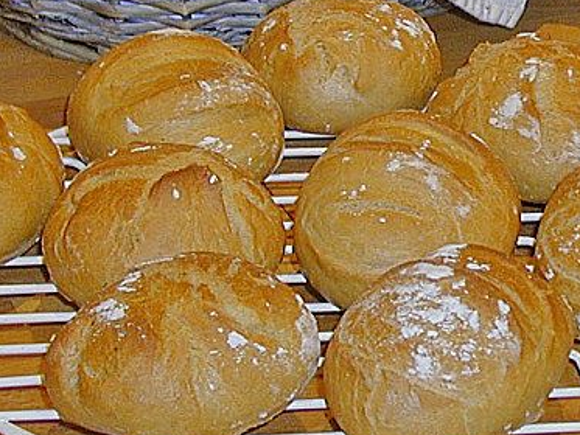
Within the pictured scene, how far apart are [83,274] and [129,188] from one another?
0.05 meters

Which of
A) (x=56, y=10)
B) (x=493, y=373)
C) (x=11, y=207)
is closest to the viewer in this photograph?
(x=493, y=373)

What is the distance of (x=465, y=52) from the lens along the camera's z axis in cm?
111

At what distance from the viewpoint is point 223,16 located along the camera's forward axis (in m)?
1.04

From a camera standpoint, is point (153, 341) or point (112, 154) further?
point (112, 154)

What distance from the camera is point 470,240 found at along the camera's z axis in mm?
779

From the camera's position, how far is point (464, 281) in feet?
2.33

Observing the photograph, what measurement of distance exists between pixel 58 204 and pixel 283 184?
0.52ft

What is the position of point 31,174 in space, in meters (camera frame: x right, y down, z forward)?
(-0.14, -0.02, 0.85)

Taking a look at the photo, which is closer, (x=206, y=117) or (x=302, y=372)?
(x=302, y=372)

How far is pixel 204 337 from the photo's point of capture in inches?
27.9

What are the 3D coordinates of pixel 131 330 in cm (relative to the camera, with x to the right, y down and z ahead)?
(-7, 5, 71)

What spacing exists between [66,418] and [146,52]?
254mm

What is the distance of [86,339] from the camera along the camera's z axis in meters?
0.72

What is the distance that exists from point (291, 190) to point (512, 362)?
0.27m

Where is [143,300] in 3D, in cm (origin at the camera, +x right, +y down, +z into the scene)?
(-7, 4, 72)

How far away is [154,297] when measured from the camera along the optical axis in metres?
0.72

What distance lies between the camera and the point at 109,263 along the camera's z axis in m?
0.78

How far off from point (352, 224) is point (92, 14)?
1.16 ft

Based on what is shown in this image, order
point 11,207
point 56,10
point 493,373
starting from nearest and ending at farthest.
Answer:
1. point 493,373
2. point 11,207
3. point 56,10

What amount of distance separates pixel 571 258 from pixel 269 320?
0.16 meters

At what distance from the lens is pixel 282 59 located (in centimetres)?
94

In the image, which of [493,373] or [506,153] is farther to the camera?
[506,153]
